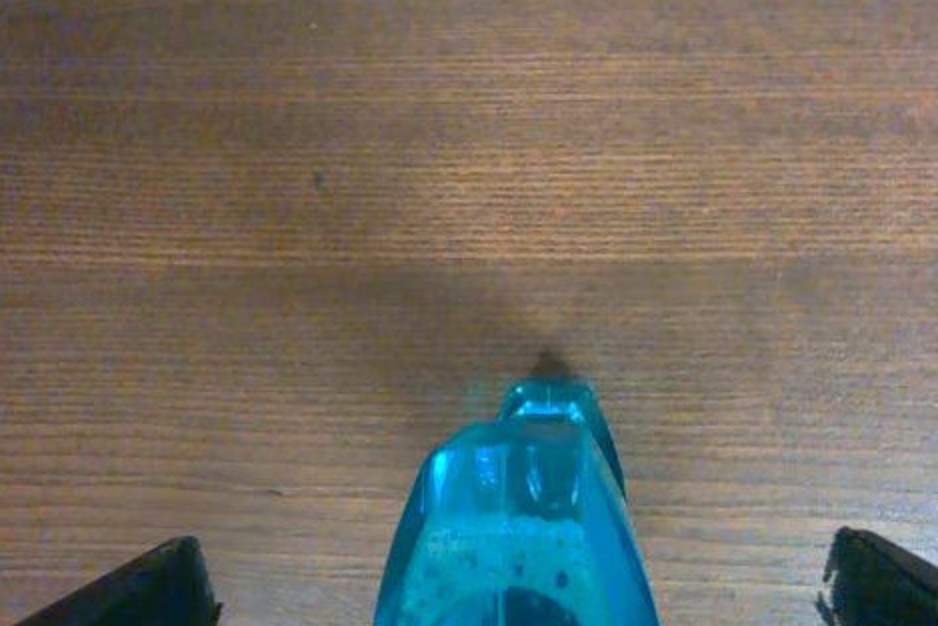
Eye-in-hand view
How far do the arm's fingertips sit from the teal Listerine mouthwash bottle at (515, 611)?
25 mm

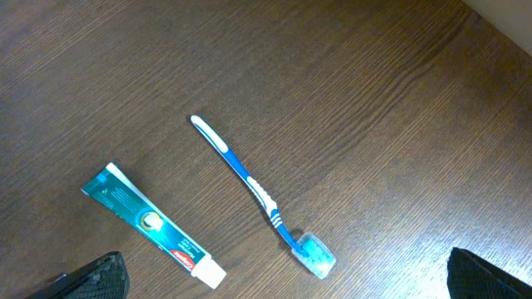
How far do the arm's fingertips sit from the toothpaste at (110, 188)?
233 mm

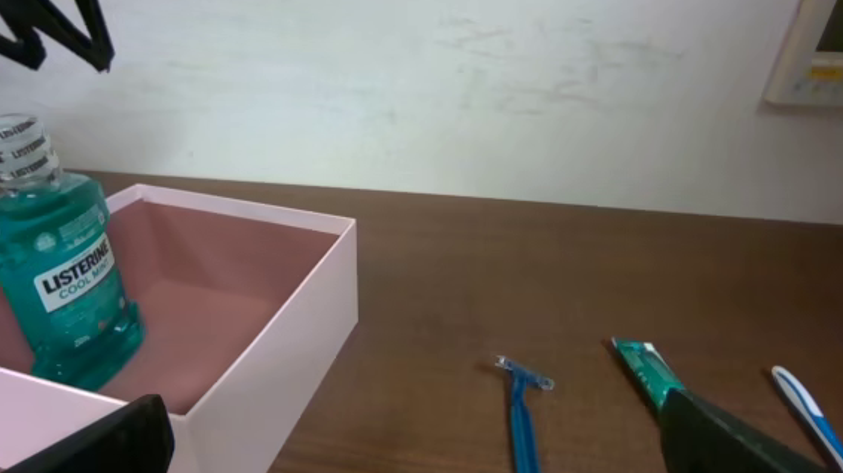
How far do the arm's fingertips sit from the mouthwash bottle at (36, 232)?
258 mm

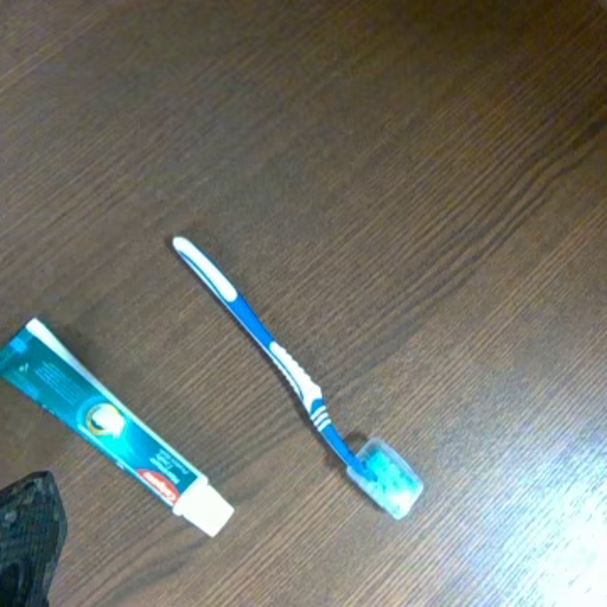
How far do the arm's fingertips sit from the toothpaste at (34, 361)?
236 mm

